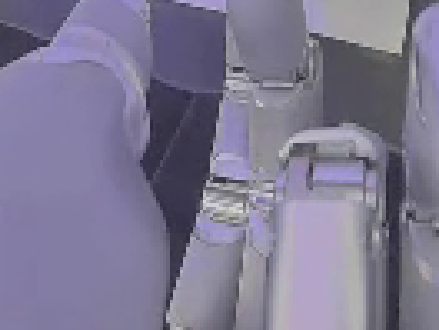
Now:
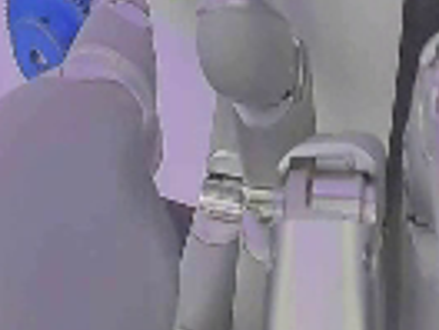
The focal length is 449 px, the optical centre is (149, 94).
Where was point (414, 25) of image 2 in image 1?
out of view
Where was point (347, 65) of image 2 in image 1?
out of view
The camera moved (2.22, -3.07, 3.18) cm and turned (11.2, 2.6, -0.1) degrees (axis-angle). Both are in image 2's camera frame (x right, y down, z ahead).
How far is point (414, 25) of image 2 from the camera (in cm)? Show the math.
In image 1: out of view, so can't triangulate
Estimated depth ≈ 12.6 cm
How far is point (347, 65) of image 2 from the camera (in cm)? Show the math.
In image 1: out of view, so can't triangulate
Estimated depth ≈ 13.9 cm
